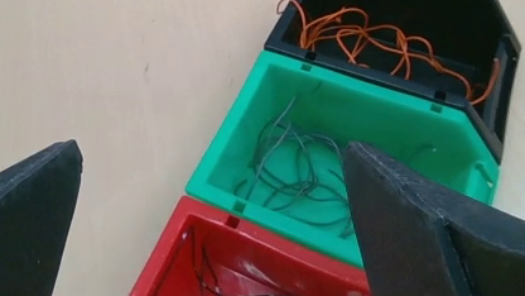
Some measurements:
Q: How far are you from the black bin at pixel 458,14? Measure from the fingertips.
A: 33.2 cm
